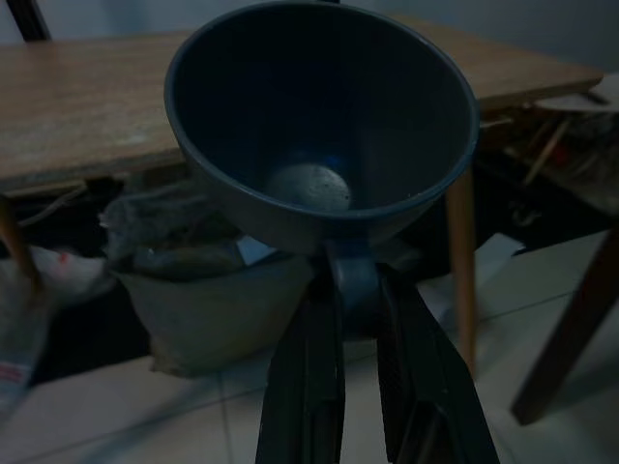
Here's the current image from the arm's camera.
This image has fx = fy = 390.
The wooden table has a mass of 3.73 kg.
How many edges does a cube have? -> twelve
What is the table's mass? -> The table's mass is 3.73 kg.
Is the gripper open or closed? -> The gripper is closed on the handle of a dark cup.
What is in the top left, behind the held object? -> a wooden tabletop
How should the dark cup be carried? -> upright, with a firm grip on its handle
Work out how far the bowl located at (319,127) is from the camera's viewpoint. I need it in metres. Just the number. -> 0.165
